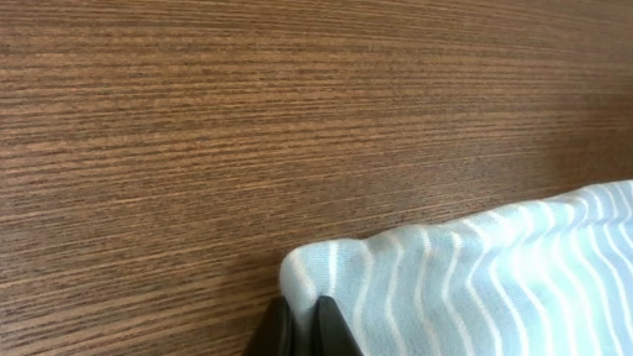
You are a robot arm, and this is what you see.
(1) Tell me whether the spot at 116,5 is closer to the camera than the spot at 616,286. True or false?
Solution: True.
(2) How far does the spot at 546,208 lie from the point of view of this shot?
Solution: About 0.145m.
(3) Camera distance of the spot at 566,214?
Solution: It's 0.148m away.
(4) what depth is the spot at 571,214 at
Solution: Estimated at 0.149m.
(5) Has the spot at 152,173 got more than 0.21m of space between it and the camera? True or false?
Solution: False.
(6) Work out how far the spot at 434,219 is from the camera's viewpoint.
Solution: I'd estimate 0.131m.
